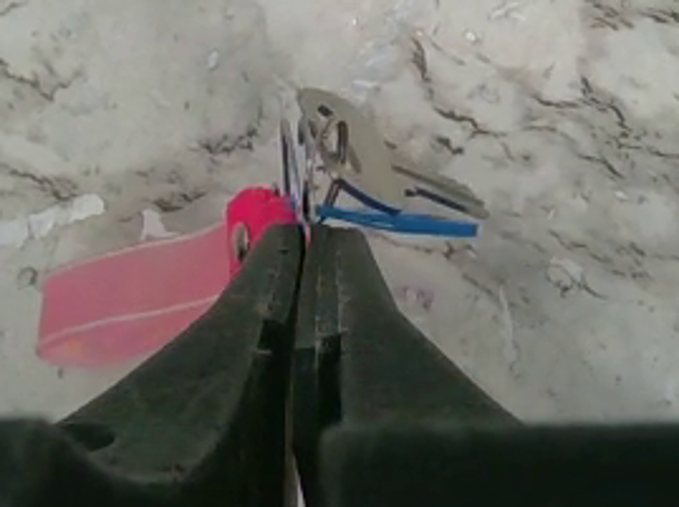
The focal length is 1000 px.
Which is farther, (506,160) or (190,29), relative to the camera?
(190,29)

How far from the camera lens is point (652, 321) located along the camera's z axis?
0.704 feet

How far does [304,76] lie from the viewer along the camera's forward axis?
23.7cm

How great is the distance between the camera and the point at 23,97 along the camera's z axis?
0.261m

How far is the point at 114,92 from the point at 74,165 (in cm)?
2.2

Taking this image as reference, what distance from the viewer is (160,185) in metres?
0.249

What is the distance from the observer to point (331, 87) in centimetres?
23.5

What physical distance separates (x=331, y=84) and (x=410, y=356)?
148mm

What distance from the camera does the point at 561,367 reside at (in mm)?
221

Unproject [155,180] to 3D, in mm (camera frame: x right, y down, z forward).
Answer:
(-46, -19, 249)

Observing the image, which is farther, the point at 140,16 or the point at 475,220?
the point at 140,16

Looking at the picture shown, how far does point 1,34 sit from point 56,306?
2.95 inches

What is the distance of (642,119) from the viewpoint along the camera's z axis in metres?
0.214

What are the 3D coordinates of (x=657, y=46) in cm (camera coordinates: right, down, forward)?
(6.9, -4.5, 21.2)

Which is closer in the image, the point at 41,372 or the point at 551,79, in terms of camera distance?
the point at 551,79

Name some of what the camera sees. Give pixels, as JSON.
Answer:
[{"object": "keyring", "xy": [137, 303]}, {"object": "tiny blue-headed key", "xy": [402, 223]}]

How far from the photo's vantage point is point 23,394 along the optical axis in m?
0.262

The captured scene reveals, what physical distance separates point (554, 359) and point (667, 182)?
0.046 metres
